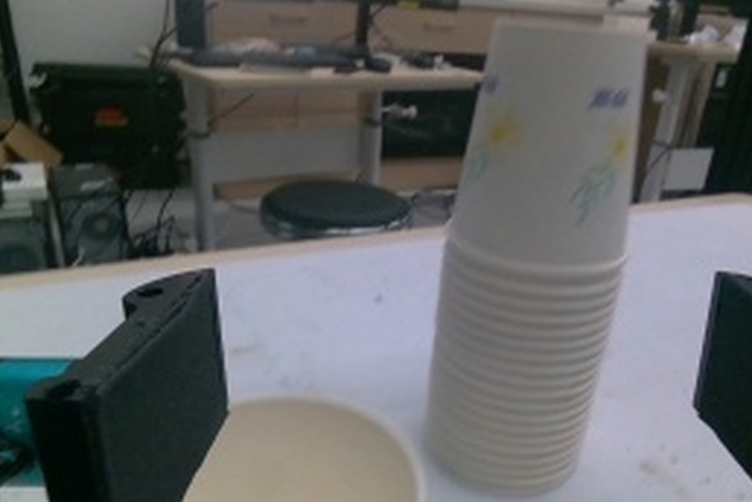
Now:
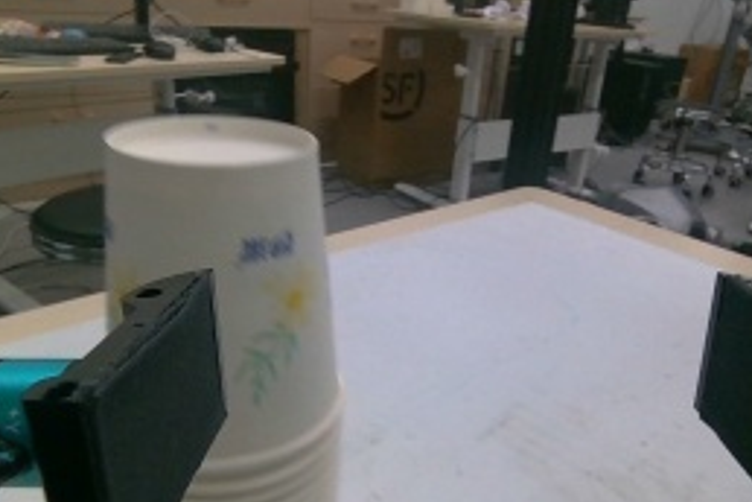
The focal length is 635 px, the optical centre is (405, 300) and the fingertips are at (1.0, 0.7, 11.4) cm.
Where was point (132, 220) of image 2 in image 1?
[512, 78]
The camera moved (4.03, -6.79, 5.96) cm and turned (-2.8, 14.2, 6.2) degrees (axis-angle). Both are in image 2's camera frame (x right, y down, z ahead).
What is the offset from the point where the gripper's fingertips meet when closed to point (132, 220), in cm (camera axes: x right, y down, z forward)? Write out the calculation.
Match in image 1: (512, 78)
Lens distortion: small
Without the rotation = (512, 78) rotated by (2.8, -14.2, -6.2) degrees = (328, 42)
Disparity in x = 328 - 132 = 196 px
Pixels from centre = 328 - 405 = -77 px
Depth = (focal length * move right - pixels from centre * move ahead) / disparity = (635 * 4.03 - (-77) * 5.96) / 196 = (2559.05 - (-458.92)) / 196 = 3017.97 / 196 = 15.4 cm
Right of the camera = (x - centre x) * depth / focal length = (132 - 405) * 15.4 / 635 = -6.6 cm
Down from the camera = (y - centre y) * depth / focal length = (220 - 300) * 15.4 / 635 = -1.9 cm
Offset = (right, down, depth) - fingertips = (-6.6, -1.9, 15.4) - (1.0, 0.7, 11.4) = (-7.6, -2.6, 4.0) cm
Would closing now pinch that exact spot? no
